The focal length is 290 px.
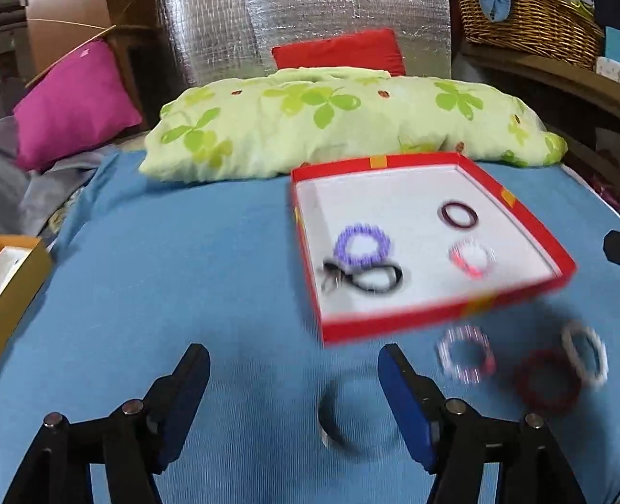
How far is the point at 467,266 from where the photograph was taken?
250 millimetres

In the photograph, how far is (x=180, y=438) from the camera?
69 millimetres

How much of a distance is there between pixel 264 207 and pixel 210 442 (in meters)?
0.287

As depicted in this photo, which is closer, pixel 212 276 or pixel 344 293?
pixel 344 293

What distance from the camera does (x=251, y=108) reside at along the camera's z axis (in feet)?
1.370

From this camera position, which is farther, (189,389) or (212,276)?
(212,276)

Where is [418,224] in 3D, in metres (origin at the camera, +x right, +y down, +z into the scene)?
(0.119, -0.031, 0.307)

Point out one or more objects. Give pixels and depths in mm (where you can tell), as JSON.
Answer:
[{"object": "dark ring", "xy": [356, 422]}, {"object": "red tray", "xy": [392, 322], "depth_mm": 199}]

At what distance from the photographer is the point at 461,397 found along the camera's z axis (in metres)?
0.165

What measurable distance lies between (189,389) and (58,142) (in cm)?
80.4

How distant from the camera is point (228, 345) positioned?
0.221 m

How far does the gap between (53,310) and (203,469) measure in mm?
308

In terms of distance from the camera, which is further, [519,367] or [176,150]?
[176,150]

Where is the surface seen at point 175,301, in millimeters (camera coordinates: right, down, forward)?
(-133, 48, 265)

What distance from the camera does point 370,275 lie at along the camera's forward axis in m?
0.257

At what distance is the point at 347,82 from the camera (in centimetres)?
43.6

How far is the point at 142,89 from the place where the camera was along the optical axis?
2.458ft

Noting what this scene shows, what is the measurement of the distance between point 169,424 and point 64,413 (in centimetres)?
23.7
